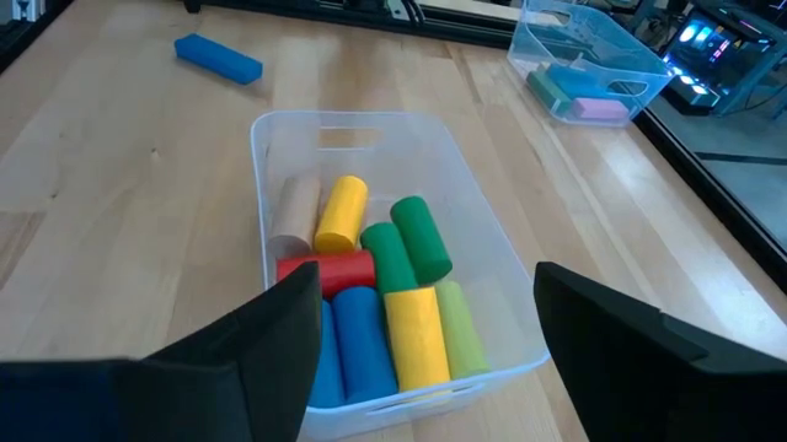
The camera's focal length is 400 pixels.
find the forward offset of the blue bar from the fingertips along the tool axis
35.7 cm.

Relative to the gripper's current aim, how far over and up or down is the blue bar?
19.6 cm to the left / 6.9 cm up.

